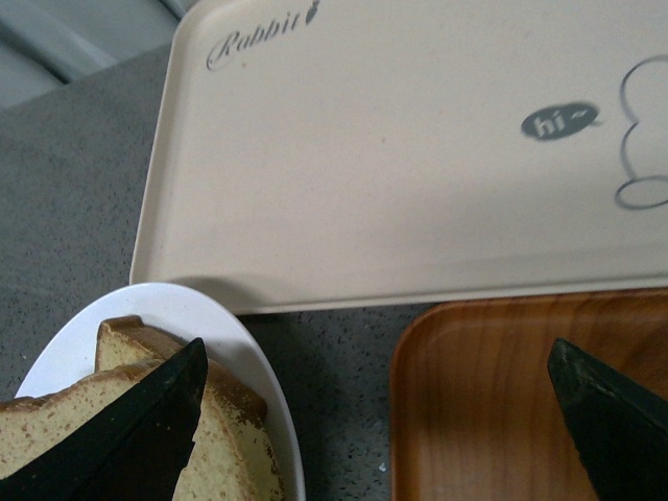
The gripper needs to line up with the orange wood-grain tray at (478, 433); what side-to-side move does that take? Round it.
right 5 cm
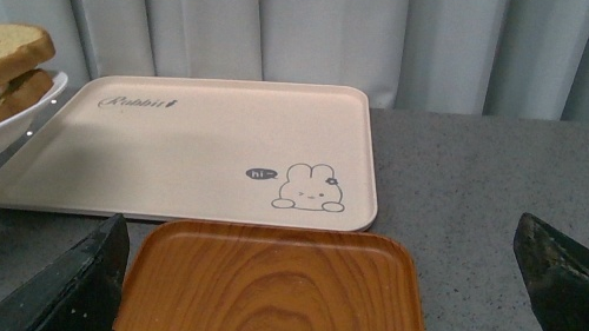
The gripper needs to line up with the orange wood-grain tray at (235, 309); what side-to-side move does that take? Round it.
left 4 cm
